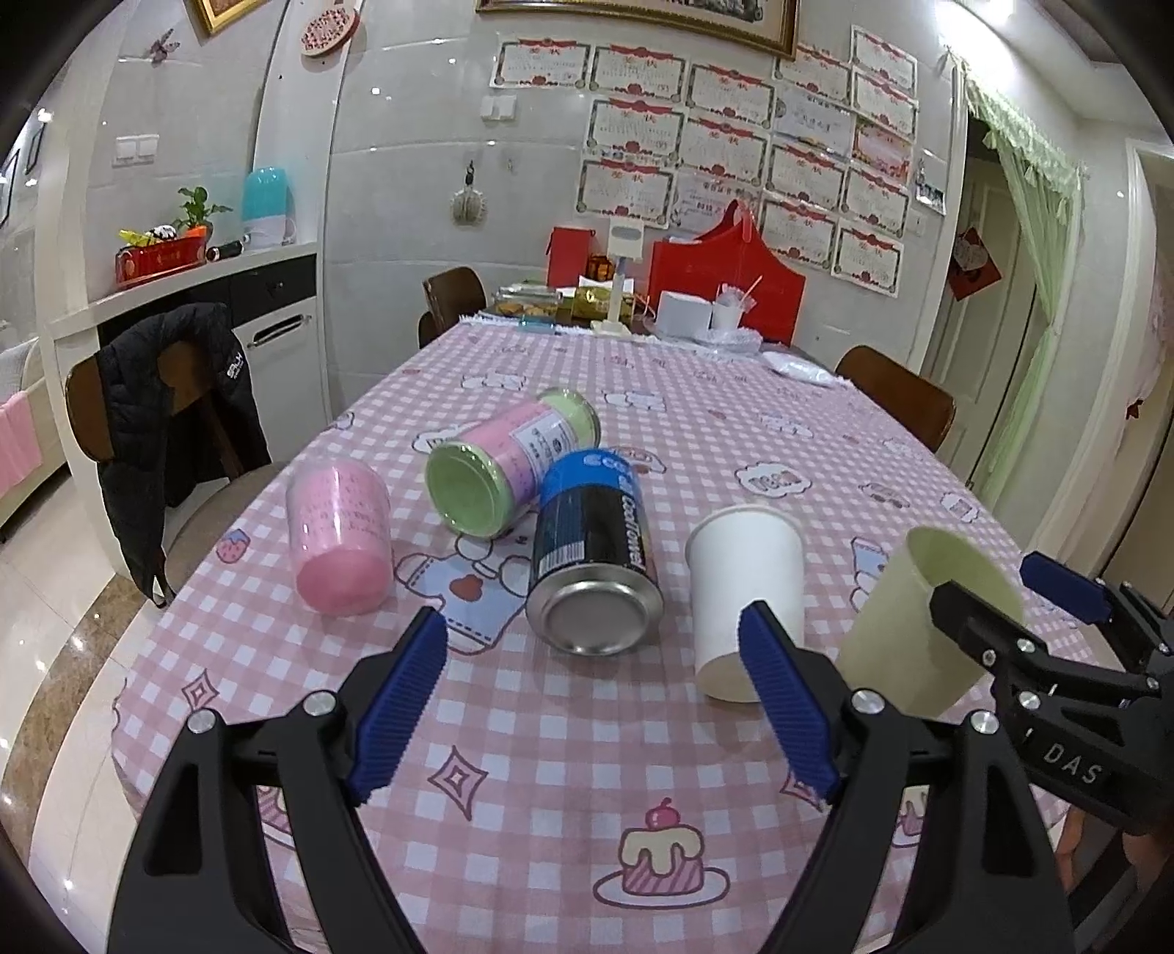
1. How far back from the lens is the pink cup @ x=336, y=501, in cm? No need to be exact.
21 centimeters.
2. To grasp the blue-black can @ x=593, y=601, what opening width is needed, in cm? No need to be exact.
It measures about 6 centimeters.
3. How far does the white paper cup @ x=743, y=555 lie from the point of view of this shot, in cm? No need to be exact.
Roughly 22 centimeters.
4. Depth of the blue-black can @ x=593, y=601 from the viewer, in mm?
I'd estimate 199 millimeters.
